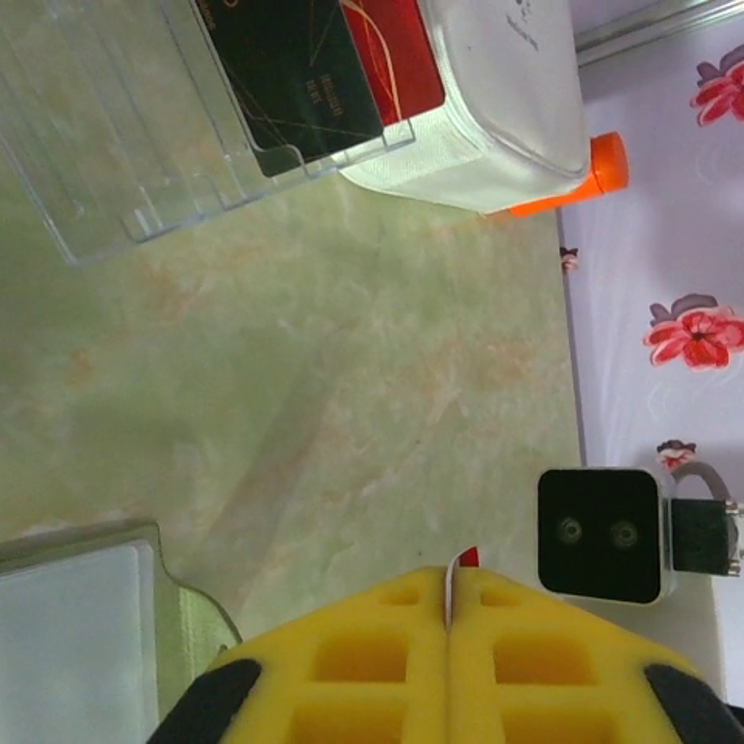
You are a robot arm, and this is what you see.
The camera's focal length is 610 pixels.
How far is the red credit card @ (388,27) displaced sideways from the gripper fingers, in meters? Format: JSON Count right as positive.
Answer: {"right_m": -0.025}
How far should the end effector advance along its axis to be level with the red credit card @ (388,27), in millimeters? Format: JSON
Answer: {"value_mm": 196}
